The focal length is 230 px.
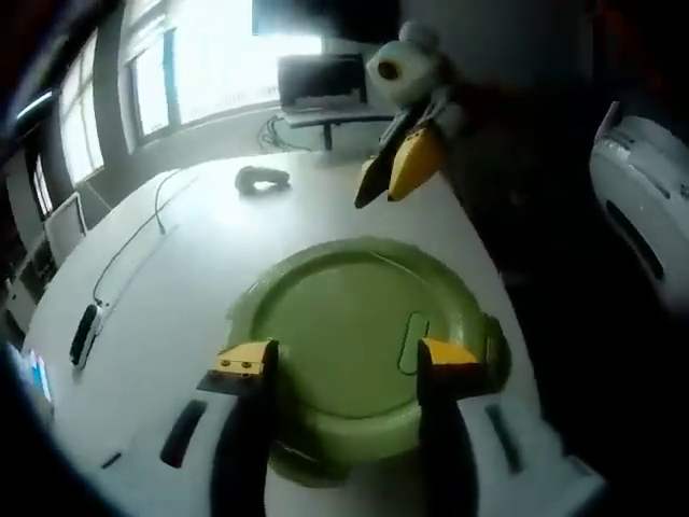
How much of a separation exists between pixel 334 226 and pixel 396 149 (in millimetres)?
177

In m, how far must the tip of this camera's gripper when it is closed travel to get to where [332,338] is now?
0.012

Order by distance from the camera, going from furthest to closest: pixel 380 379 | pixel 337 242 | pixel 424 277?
pixel 337 242 > pixel 424 277 > pixel 380 379

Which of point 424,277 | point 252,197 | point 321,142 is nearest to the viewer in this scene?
point 424,277

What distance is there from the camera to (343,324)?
0.139 meters

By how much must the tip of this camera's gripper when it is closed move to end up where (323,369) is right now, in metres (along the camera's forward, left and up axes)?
(-0.010, 0.012, -0.018)

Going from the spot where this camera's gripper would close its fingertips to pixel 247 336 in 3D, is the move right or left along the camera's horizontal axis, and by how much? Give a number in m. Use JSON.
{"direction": "left", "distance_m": 0.063}

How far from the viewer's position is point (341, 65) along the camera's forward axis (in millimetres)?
684

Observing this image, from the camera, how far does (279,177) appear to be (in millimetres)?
479

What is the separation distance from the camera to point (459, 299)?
0.463ft

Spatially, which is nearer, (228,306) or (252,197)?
(228,306)

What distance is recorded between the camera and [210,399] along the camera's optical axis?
56 millimetres

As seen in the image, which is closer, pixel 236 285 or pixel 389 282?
pixel 389 282

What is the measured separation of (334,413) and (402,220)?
311 millimetres

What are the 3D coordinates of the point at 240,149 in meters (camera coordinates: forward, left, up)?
(1.162, 0.655, 0.587)

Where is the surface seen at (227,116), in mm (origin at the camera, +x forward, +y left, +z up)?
(1077, 747, 796)

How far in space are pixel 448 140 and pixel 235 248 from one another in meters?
0.311

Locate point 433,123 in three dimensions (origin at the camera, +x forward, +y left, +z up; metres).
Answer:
(0.147, -0.063, 0.094)

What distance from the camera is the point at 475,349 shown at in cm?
11.4

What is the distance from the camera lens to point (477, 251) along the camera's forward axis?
0.296 meters

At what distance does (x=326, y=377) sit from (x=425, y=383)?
5.5cm

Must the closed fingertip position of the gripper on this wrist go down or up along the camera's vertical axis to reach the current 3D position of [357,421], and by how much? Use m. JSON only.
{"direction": "down", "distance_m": 0.036}

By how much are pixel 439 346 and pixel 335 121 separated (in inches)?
25.49

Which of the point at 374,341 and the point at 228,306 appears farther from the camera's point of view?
the point at 228,306

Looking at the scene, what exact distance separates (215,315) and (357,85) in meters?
0.918

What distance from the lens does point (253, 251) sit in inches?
12.13

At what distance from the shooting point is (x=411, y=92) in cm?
18.1
